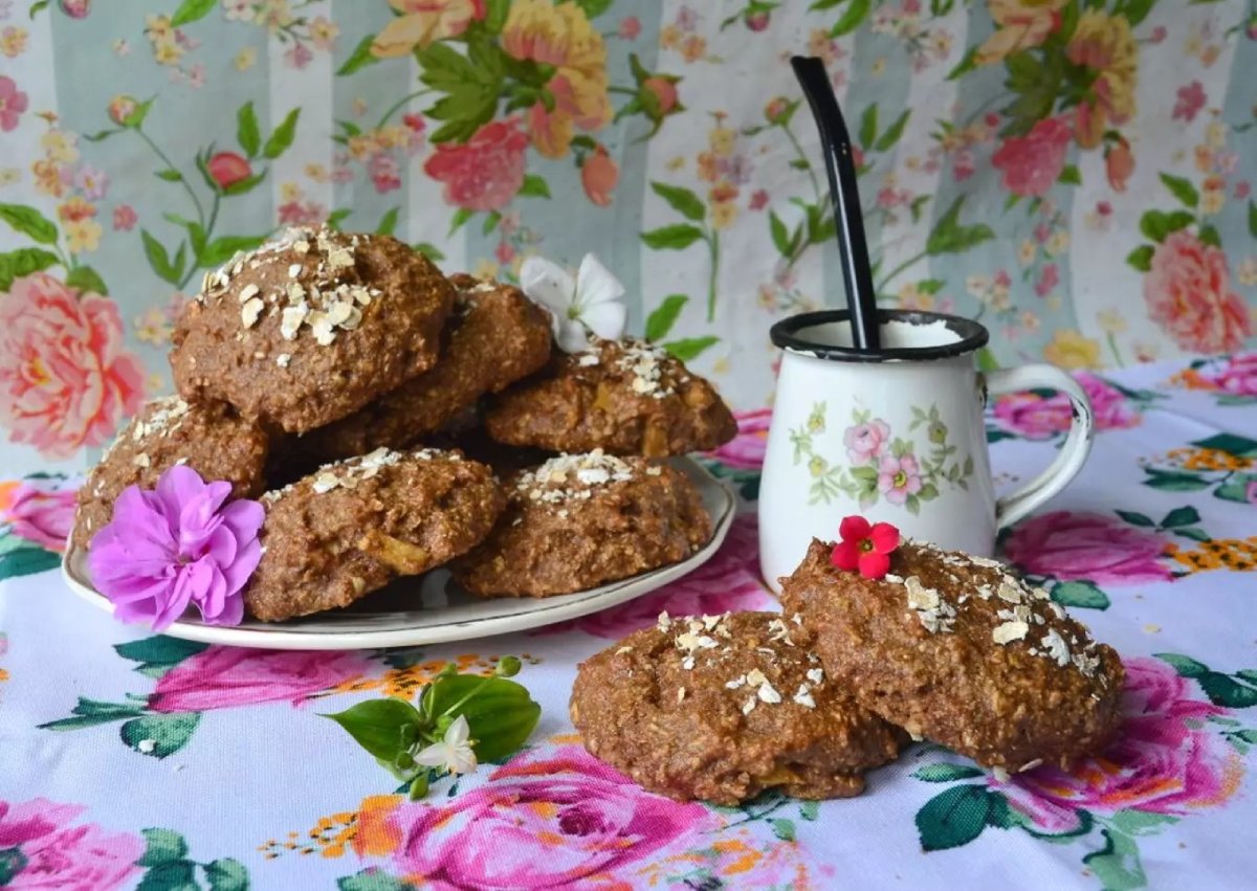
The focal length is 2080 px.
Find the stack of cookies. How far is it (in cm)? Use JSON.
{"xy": [415, 430], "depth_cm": 65.5}
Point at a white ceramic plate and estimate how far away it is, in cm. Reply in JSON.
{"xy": [434, 600], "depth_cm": 64.4}
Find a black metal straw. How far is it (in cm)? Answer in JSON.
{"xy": [842, 199], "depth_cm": 67.0}
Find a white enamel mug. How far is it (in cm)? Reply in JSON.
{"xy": [895, 435], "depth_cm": 64.0}
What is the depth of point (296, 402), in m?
0.626
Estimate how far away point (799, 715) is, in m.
0.544
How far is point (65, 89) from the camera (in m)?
0.866
